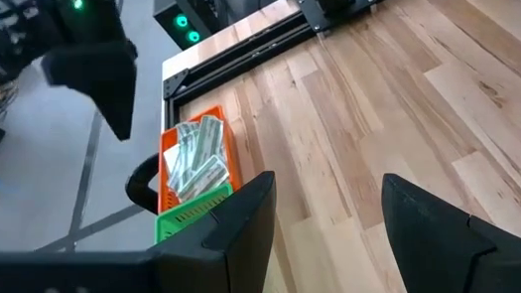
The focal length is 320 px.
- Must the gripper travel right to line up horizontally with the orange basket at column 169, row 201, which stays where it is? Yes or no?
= no
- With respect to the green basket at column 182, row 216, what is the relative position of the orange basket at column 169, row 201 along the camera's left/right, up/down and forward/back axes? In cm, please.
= left 2.6, up 1.5 and forward 2.1
